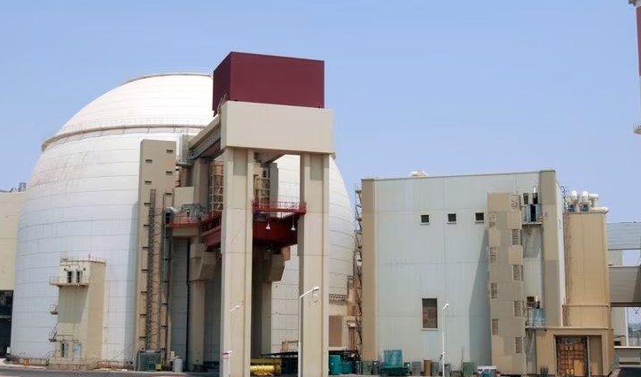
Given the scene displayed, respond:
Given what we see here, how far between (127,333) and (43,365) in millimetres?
8438

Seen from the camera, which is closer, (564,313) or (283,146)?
(283,146)

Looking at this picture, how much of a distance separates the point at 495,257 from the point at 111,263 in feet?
101

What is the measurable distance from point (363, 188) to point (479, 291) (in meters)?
12.8

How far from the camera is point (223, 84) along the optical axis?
66585mm

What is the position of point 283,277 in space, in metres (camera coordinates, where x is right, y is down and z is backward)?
(-3.08, 7.34, -77.93)

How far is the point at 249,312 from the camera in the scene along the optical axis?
63.3 m

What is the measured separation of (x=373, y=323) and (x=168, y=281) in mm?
16763

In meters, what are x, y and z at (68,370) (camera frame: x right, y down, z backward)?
(-19.89, 14.38, -74.61)

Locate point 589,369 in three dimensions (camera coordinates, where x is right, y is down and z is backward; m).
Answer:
(19.95, 13.46, -70.75)

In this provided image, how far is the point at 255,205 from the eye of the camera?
67579mm

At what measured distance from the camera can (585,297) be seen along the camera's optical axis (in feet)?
259

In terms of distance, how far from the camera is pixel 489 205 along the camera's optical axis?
73.9m

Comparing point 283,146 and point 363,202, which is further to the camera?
point 363,202

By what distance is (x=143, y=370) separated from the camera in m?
73.0

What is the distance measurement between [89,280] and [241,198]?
62.8 ft

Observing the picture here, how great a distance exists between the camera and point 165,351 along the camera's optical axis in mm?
74351

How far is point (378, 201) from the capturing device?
7802 centimetres

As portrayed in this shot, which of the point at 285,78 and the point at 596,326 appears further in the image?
the point at 596,326

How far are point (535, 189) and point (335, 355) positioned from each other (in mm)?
20509

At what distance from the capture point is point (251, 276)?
223ft
